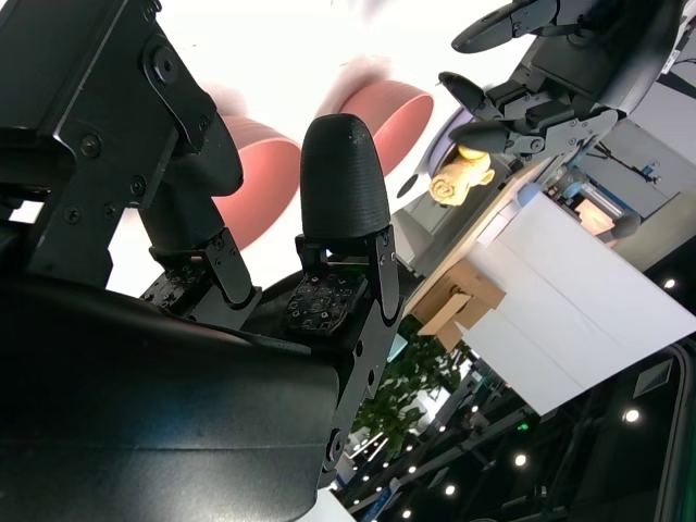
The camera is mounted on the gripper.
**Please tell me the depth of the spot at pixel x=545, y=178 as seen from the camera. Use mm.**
2083 millimetres

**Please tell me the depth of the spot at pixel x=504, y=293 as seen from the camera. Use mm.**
2259 millimetres

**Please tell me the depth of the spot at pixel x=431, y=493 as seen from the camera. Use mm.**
4605 millimetres

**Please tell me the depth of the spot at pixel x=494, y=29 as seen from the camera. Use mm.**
274 millimetres

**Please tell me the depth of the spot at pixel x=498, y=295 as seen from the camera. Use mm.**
2243 millimetres

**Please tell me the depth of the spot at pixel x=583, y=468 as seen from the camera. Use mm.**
3447 millimetres

